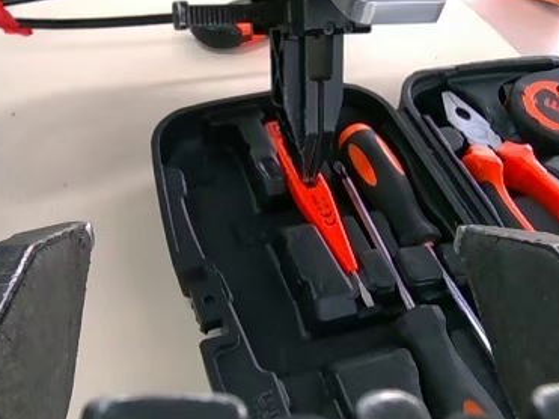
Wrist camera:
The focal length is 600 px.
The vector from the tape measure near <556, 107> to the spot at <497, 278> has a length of 299mm.
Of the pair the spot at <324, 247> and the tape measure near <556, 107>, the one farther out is the tape measure near <556, 107>.
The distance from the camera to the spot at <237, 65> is 375mm.
